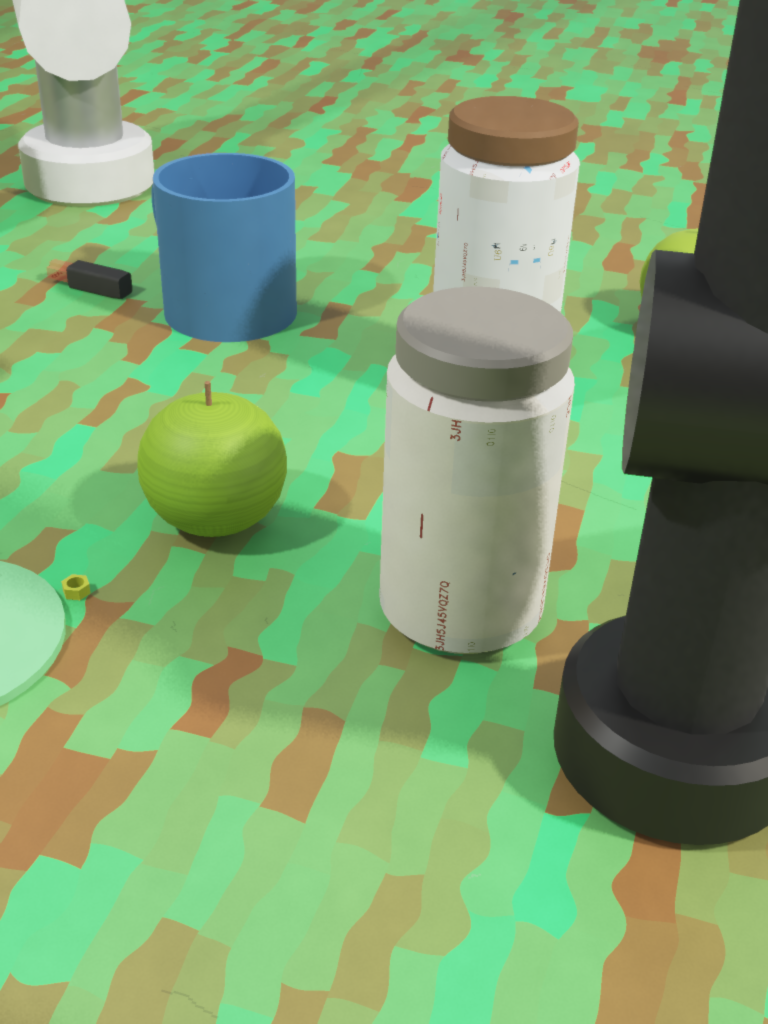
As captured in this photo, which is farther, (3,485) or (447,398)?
(3,485)

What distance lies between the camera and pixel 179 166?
25.54 inches

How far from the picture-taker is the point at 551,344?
38.1cm

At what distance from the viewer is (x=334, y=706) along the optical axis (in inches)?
16.50

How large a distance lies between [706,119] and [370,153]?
12.05 inches

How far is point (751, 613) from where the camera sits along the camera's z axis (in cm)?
33.7

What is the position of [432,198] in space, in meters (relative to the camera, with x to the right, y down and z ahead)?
(0.034, -0.221, 0.833)

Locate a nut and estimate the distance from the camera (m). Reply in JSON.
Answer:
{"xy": [74, 583], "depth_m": 0.468}

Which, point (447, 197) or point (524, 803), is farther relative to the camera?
point (447, 197)

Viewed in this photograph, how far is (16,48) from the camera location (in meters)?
1.128

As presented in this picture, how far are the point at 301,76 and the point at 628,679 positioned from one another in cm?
84.9

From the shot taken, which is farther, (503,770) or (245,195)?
(245,195)

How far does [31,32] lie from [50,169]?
0.087 meters

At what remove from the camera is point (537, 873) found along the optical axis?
1.190 feet

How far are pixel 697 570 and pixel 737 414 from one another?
56 millimetres

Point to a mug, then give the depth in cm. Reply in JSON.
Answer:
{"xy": [226, 245], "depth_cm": 61.3}

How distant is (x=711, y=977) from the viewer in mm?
335

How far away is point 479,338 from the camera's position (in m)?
0.383

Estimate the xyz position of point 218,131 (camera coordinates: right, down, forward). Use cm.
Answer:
(-13.2, -30.3, 94.1)
